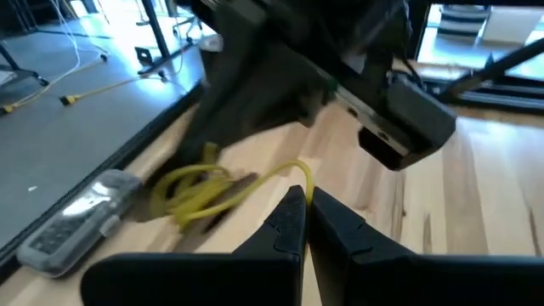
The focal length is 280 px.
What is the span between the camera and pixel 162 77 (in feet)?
9.07

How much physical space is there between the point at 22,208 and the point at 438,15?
3.60 meters

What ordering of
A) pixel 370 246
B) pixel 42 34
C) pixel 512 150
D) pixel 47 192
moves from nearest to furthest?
pixel 370 246 < pixel 512 150 < pixel 47 192 < pixel 42 34

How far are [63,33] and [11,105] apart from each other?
197.7cm

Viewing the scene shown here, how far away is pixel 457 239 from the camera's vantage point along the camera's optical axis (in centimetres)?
34.3

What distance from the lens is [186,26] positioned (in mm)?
3429

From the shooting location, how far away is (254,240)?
6.4cm

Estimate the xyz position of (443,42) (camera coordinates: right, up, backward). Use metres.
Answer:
(1.587, 1.069, -2.562)

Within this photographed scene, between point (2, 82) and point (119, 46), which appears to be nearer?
point (2, 82)

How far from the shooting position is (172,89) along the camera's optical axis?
8.442 ft

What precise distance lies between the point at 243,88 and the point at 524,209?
0.43 meters

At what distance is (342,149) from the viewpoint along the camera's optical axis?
48.6cm

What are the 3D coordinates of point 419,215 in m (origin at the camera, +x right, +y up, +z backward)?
(0.197, -0.081, -0.372)

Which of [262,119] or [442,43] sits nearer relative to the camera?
[262,119]

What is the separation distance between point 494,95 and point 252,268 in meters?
0.70

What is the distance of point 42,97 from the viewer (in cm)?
258.1

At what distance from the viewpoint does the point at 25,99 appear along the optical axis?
253.1 cm

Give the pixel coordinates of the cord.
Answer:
[200, 189]
